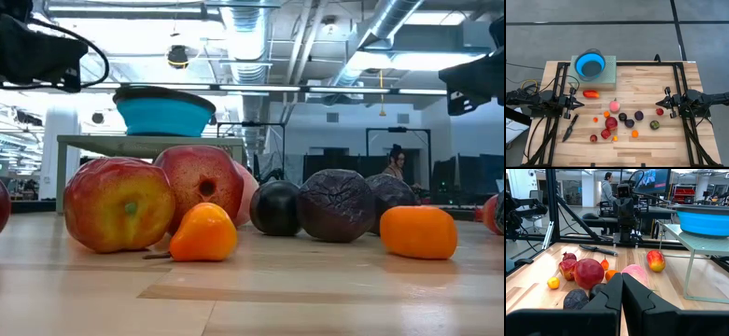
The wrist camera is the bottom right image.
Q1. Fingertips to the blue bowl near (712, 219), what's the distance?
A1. 381 mm

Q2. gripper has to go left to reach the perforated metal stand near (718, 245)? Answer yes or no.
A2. no

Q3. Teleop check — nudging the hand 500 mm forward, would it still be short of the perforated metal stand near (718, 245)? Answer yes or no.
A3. no

